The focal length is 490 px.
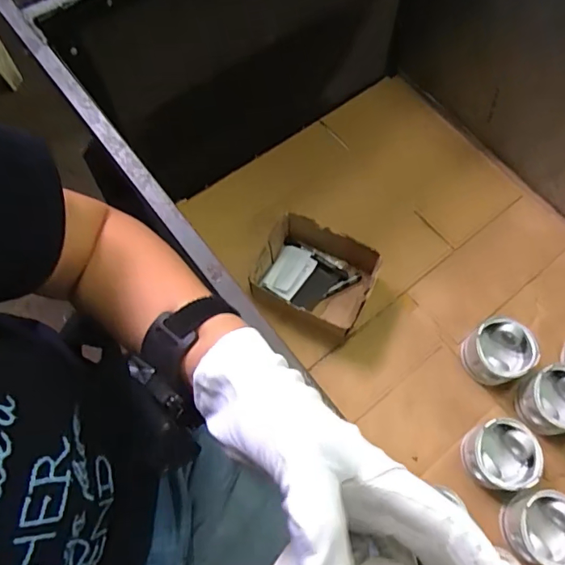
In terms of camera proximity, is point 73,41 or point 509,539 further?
point 509,539

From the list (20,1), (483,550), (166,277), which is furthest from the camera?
(20,1)

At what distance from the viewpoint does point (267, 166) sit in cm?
103.2

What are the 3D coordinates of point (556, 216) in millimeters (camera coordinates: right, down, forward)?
(577, -139, 985)

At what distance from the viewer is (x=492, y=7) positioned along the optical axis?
0.892 m

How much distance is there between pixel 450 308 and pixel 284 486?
30.45 inches

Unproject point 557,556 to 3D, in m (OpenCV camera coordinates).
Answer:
(0.408, 0.405, 0.702)

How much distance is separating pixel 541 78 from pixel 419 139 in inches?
9.96

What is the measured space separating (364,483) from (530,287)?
0.824 meters

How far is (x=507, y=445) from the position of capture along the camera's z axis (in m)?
0.769

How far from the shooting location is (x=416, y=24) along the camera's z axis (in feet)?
3.245

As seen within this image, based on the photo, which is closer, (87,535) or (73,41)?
(87,535)

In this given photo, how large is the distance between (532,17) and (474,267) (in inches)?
18.48

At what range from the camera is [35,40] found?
55.8 centimetres

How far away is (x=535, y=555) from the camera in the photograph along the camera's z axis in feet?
2.214

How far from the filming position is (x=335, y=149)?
1.023 metres

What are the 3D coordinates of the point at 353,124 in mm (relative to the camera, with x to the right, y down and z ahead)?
(157, -342, 1047)

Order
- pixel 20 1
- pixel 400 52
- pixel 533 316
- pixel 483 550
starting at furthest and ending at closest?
pixel 400 52 > pixel 533 316 > pixel 20 1 > pixel 483 550

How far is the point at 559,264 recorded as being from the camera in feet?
3.044

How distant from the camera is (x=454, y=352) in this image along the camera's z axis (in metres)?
0.871

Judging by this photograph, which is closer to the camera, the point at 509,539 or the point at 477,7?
the point at 509,539

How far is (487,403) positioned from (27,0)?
88.9cm

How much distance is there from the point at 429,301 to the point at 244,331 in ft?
2.311
